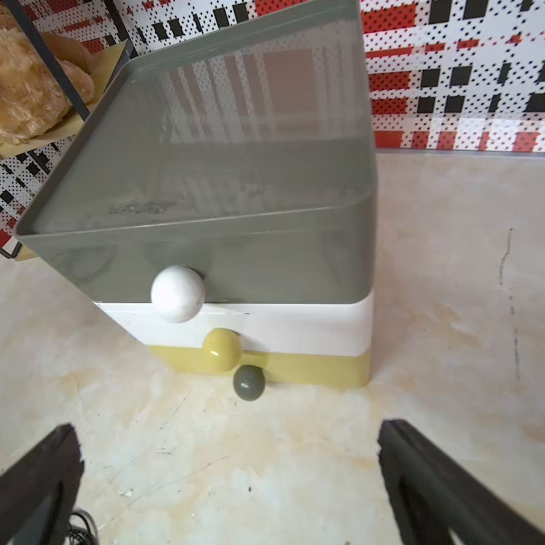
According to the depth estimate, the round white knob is 16cm from the camera.
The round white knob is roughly 3cm across.
